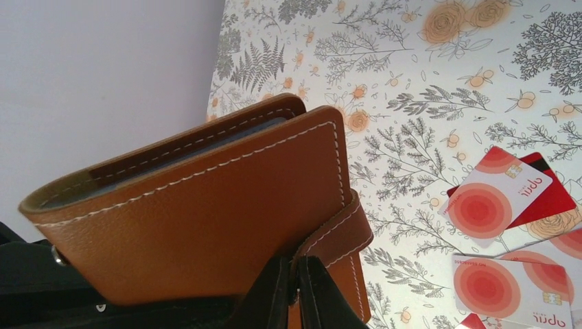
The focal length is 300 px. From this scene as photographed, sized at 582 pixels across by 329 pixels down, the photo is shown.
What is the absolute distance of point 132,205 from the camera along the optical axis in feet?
0.22

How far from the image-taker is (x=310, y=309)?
0.06 meters

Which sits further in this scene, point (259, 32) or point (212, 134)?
point (259, 32)

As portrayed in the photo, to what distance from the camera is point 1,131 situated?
1.521ft

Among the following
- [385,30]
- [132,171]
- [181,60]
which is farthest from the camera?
[181,60]

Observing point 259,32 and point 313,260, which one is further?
point 259,32

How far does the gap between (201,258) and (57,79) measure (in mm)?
582

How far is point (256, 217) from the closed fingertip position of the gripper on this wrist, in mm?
26

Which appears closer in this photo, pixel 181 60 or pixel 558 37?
pixel 558 37

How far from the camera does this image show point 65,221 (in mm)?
64

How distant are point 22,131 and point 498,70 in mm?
674

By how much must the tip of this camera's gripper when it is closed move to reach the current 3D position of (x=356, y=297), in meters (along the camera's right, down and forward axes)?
(0.025, 0.020, 0.025)

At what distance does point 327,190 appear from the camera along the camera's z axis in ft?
0.30

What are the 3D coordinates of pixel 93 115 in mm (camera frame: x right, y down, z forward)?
(-369, -96, 542)

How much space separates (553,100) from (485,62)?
0.07 m

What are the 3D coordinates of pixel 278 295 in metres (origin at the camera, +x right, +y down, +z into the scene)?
(-0.003, 0.029, 0.068)

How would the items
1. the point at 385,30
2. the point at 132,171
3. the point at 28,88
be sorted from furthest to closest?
the point at 28,88 → the point at 385,30 → the point at 132,171

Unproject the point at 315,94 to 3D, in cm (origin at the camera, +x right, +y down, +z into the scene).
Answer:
(3.4, -10.8, 44.1)

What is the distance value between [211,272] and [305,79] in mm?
408

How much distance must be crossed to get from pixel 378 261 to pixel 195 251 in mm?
321

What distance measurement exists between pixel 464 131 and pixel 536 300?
0.16m

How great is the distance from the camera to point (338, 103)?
411mm

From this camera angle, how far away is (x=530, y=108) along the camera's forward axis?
264 mm

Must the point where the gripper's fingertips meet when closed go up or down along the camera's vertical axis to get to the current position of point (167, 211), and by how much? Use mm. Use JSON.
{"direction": "up", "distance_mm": 23}

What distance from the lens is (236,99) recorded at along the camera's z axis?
0.58m

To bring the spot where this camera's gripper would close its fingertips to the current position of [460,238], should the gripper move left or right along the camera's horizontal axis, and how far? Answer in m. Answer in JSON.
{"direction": "right", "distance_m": 0.169}

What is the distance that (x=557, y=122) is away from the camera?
251 millimetres
